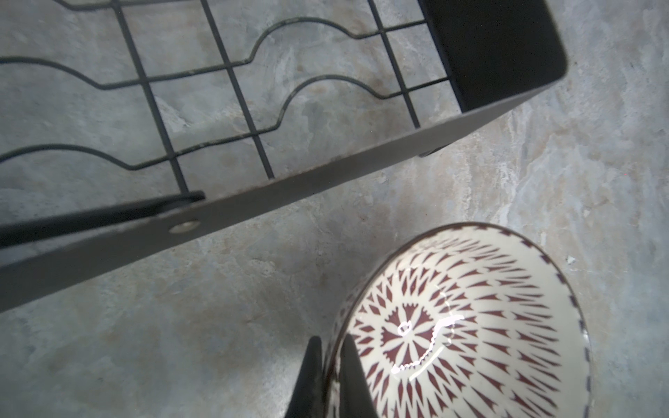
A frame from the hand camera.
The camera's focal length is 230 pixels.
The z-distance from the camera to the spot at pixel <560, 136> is 8 inches.
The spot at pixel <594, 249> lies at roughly 8 inches from the camera.
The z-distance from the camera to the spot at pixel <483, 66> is 5 inches.
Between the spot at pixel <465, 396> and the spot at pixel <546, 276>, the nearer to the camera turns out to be the spot at pixel <546, 276>.
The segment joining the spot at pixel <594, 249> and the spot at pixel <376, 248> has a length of 8 inches.
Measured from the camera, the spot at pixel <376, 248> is 6 inches away.
